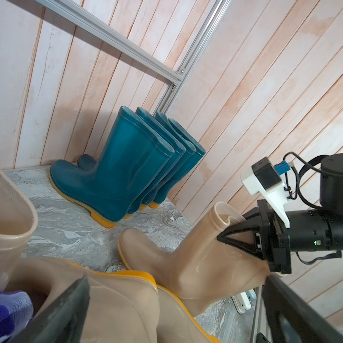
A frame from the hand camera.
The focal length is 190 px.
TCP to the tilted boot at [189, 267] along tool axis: 18.0 cm
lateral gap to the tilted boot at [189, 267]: 2.4 cm right
